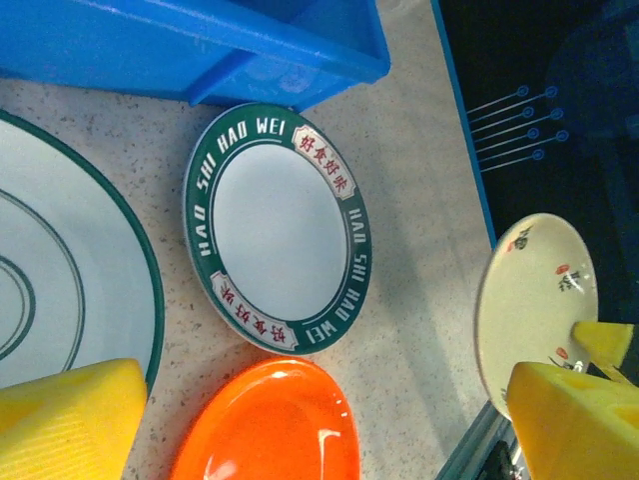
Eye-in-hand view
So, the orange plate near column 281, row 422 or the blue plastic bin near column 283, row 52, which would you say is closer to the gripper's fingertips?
The blue plastic bin.
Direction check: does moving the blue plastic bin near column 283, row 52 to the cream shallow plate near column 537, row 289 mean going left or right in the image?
Right.
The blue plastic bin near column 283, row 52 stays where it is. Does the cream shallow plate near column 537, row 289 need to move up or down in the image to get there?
Up.
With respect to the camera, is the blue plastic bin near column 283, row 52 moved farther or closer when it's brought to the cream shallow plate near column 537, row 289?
Farther.
